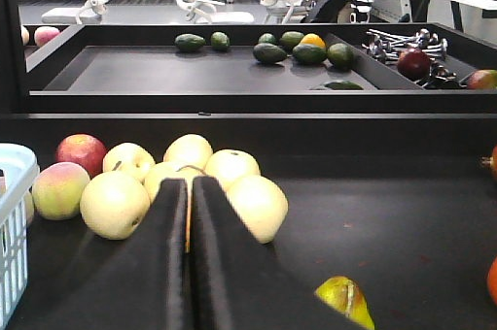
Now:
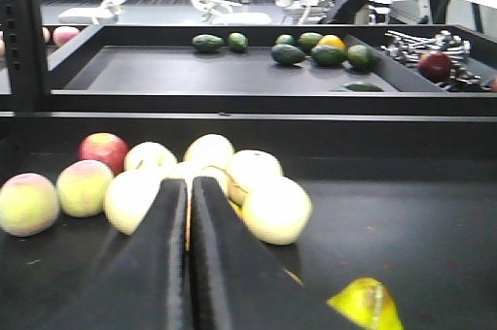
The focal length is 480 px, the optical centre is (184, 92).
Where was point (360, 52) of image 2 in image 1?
[340, 51]
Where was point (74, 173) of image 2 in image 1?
[50, 175]
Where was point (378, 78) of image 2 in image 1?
[358, 76]
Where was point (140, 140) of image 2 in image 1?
[118, 141]
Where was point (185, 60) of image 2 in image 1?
[167, 60]
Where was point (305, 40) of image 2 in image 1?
[287, 39]
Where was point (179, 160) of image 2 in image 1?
[157, 161]
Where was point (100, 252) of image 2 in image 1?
[76, 255]
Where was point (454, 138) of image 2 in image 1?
[430, 135]
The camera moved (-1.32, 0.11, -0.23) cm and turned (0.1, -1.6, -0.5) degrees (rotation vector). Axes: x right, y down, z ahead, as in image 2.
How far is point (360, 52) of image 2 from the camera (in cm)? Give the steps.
Same point in image 1: (340, 51)
Lens distortion: small
With the camera's turn undone = (340, 51) rotated by (-0.1, 1.6, 0.5) degrees = (355, 53)
Parallax in x = 355 - 360 = -5 px, too small to triangulate
Depth ≈ 130.7 cm
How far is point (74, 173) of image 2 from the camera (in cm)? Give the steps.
Same point in image 1: (50, 175)
Lens distortion: small
With the camera's turn undone = (50, 175) rotated by (-0.1, 1.6, 0.5) degrees = (64, 174)
Parallax in x = 64 - 74 = -10 px
Pixels from centre = 64 - 184 = -120 px
Depth = (focal length · move right - pixels from centre · move ahead) / parallax = (480 · (-1.32) - (-120) · (-0.23)) / (-10) = (-633.6 - 27.6) / (-10) = -661.2 / (-10) = 66.1 cm
